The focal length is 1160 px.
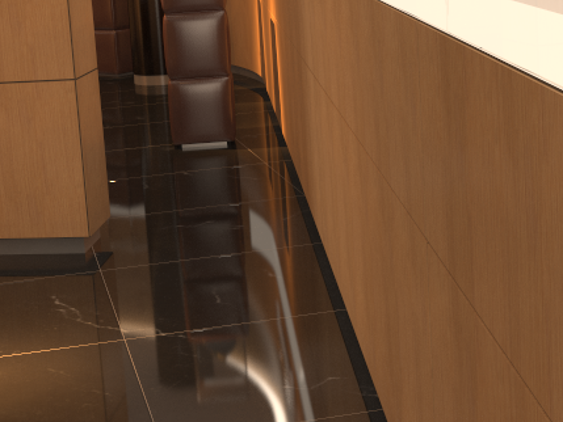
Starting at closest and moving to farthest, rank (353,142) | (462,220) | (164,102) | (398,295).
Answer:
(462,220), (398,295), (353,142), (164,102)

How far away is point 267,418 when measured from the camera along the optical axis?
407cm

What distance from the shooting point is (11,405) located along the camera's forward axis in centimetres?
428

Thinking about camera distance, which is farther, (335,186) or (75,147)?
(75,147)

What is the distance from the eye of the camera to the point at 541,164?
172 cm

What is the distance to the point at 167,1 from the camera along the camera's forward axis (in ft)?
27.3

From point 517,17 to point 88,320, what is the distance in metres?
3.62

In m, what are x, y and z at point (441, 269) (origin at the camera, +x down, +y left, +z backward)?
(0.12, -0.35, -2.59)

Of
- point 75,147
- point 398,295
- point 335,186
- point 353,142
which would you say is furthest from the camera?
point 75,147

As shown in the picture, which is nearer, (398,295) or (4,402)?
(398,295)

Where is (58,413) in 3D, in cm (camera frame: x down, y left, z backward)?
(72, 80, -419)

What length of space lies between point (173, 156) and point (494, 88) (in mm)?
6513

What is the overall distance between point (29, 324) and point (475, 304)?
3.21 m

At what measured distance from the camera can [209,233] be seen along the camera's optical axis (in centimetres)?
634

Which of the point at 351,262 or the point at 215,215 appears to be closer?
the point at 351,262

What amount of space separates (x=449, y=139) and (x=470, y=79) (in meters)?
0.26

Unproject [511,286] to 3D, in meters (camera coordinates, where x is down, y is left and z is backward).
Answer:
(0.12, -0.38, -1.97)

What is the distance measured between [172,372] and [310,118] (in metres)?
1.80

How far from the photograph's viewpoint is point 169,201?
710 cm

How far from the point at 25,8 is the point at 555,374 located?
14.8 feet

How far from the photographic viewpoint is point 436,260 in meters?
2.64

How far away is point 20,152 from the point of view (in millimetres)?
5954

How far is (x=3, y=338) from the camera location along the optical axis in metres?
4.95
